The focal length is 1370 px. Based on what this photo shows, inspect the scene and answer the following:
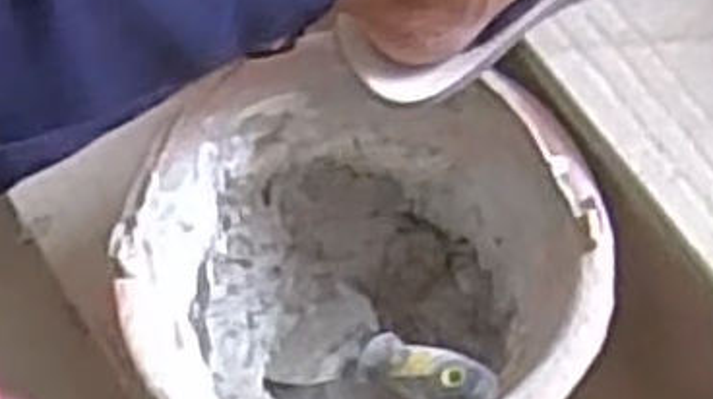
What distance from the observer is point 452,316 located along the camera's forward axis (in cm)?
87.7

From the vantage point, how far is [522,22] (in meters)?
0.737

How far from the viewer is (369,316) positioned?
83.3cm

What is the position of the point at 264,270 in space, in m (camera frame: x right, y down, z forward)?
(-0.057, 0.044, 0.857)

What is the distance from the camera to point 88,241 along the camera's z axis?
90.5 centimetres

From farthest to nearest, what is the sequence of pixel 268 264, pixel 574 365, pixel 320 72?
pixel 268 264 > pixel 320 72 > pixel 574 365

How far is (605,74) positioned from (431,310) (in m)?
0.216

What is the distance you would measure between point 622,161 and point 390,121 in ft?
0.494

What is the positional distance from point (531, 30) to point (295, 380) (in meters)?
0.251

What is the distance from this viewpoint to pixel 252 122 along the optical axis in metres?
0.790

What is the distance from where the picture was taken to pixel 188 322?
76.8cm

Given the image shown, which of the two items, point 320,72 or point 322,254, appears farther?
point 322,254

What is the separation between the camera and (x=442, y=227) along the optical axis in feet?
2.834

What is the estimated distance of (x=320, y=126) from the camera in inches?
31.76

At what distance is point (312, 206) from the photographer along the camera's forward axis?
2.821 ft

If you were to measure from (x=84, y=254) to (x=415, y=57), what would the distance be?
293 millimetres

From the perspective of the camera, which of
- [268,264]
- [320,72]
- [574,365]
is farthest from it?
[268,264]

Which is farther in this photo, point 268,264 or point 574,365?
point 268,264

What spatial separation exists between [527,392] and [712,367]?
7.45 inches

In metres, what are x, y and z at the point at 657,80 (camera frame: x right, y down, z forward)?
(0.162, -0.064, 0.736)

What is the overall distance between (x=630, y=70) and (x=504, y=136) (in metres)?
0.089

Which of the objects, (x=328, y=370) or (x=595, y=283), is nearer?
(x=595, y=283)

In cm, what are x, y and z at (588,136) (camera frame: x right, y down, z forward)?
(12.3, -3.4, 73.0)
